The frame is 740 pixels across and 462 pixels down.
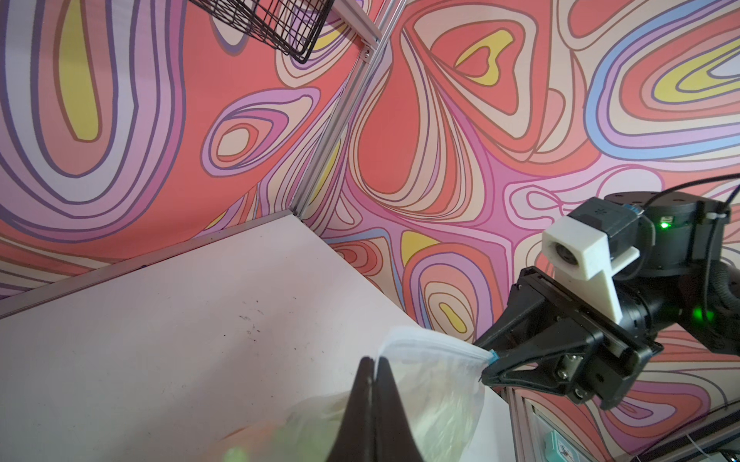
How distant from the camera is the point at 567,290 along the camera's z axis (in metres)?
0.228

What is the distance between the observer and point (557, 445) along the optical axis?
0.563m

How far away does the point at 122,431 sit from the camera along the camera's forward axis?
10.38 inches

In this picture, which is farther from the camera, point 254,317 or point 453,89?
point 453,89

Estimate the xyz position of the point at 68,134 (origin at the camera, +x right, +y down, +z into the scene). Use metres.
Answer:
(-0.321, -0.091, 0.273)

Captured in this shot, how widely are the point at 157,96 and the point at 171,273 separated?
0.245 meters

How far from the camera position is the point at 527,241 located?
1.871ft

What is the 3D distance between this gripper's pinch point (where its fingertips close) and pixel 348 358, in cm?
41.7

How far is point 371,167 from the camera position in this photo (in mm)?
670

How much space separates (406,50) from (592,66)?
35.4 cm

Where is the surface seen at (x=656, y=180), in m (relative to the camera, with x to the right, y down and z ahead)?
(0.518, -0.079, 0.470)

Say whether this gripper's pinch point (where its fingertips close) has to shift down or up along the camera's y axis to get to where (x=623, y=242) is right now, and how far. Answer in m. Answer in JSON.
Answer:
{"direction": "up", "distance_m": 0.041}

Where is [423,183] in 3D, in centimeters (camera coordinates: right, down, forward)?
(12.4, -9.8, 62.8)

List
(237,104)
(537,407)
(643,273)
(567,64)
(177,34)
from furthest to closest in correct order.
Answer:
(537,407) → (567,64) → (237,104) → (177,34) → (643,273)

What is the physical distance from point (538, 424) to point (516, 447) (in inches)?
5.41

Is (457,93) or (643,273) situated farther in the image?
(457,93)

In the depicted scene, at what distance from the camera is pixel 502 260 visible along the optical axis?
1.969ft

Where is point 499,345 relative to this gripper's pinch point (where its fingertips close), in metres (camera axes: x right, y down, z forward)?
(0.113, 0.046, 0.133)

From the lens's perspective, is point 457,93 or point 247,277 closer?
point 247,277

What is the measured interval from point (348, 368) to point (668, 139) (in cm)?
67.5

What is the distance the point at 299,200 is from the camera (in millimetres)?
742

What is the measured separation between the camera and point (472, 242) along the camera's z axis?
616 millimetres

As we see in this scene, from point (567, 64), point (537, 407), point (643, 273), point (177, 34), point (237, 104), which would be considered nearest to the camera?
point (643, 273)

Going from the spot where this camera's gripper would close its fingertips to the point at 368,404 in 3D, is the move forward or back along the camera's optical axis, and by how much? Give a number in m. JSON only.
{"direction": "back", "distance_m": 0.023}

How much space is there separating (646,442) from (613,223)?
2.568ft

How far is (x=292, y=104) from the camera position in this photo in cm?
52.2

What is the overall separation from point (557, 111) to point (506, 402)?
0.616m
